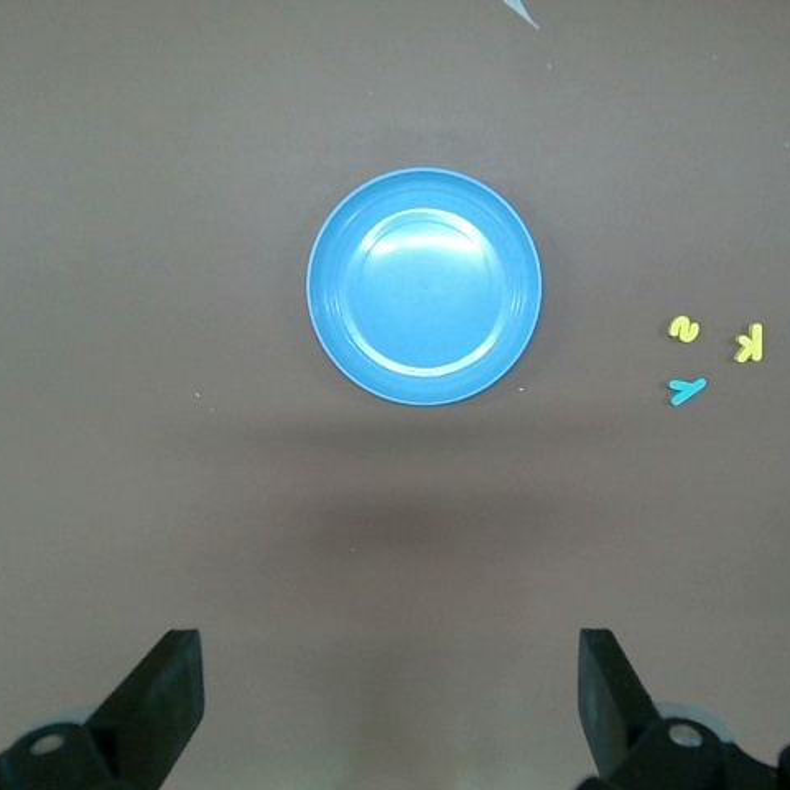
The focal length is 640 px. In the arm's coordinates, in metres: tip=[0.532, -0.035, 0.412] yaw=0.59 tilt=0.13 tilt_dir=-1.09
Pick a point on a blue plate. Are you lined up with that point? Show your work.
Blue plate: at (425, 270)
Spot straight below the gripper: (427, 373)
Gap right in the image ~ -0.001 m
Gap up in the image ~ 0.088 m
Image right, in the arm's axes = (cos(yaw), sin(yaw)) = (cos(0.59), sin(0.59)) = (0.831, 0.556)
Image up, in the arm's axes = (-sin(yaw), cos(yaw)) = (-0.556, 0.831)
Move = gap right * image right + gap up * image up = -0.001 * (0.831, 0.556) + 0.088 * (-0.556, 0.831) = (-0.050, 0.073) m
New position = tip + move = (0.532, -0.035) + (-0.050, 0.073) = (0.482, 0.038) m
Distance to move = sqrt((-0.050)**2 + 0.073**2) = 0.088 m
Lined up (within 0.02 m)? 0.088 >= 0.02, so no
